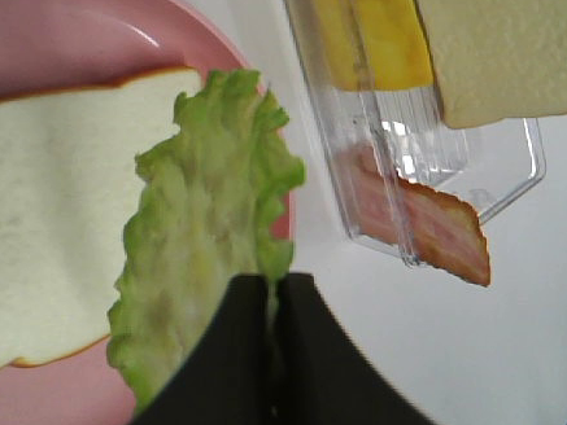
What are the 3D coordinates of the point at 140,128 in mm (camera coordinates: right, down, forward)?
(-58, -34, 258)

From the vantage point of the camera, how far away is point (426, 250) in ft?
1.062

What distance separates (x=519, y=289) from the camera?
0.496 m

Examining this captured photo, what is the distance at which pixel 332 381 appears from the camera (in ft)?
0.274

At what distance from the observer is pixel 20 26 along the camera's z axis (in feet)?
0.791

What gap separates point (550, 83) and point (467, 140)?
0.279ft

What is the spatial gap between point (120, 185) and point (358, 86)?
0.129 m

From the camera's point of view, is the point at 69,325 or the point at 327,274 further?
the point at 327,274

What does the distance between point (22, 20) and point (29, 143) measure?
5.0cm

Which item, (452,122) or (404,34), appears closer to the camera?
(404,34)

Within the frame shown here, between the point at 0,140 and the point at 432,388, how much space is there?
323mm

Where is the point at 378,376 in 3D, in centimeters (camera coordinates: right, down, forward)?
(1.2, 2.1, 8.6)

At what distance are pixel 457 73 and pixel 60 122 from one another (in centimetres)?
24.8

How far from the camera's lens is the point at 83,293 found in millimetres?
250

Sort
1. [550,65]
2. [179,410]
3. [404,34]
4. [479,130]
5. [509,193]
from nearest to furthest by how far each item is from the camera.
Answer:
[179,410] → [404,34] → [550,65] → [509,193] → [479,130]

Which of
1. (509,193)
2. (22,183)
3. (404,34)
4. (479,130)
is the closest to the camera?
(22,183)

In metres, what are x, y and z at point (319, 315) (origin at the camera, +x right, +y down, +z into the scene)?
(0.006, 0.016, 0.101)

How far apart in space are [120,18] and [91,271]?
0.343ft

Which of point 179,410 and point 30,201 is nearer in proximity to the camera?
point 179,410

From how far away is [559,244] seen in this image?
53.0 centimetres

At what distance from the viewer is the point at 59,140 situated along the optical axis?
0.782 ft

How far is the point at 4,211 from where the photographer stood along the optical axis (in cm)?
22.9

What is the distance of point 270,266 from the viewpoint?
12.3 cm
